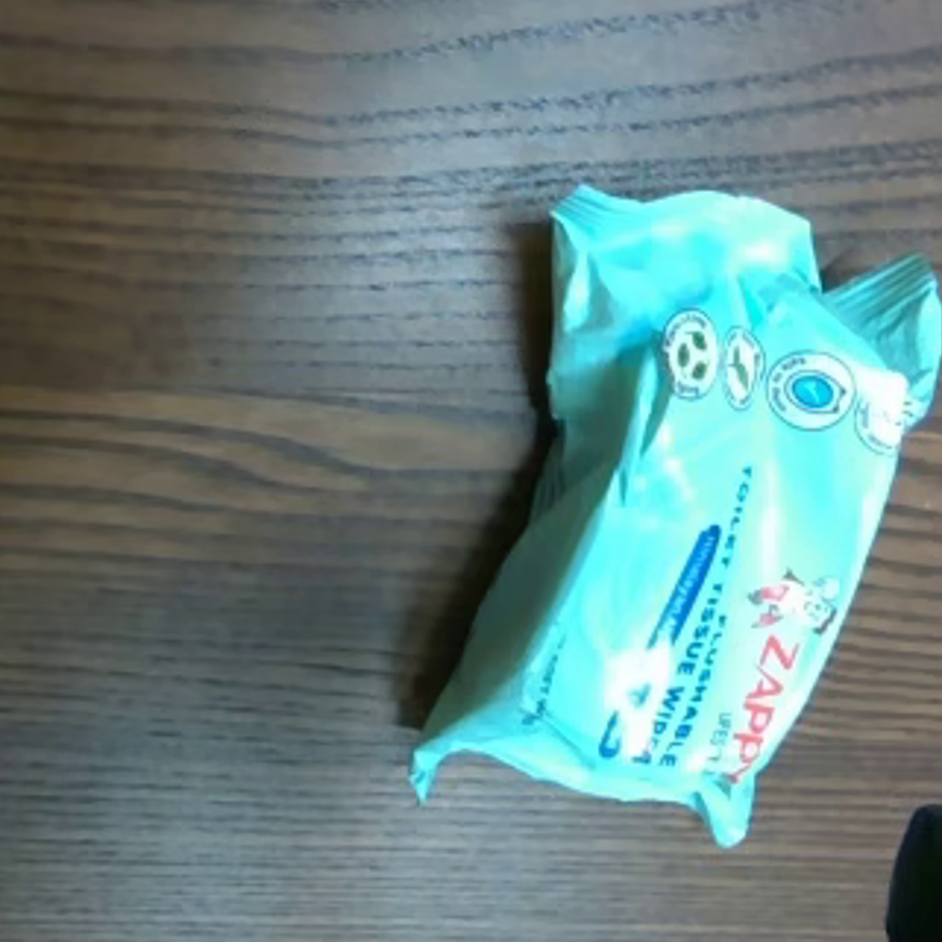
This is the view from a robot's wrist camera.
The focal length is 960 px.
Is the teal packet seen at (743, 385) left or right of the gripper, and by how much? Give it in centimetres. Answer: right: 6.2
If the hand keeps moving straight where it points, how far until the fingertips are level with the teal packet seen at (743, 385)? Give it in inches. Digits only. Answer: 3.2
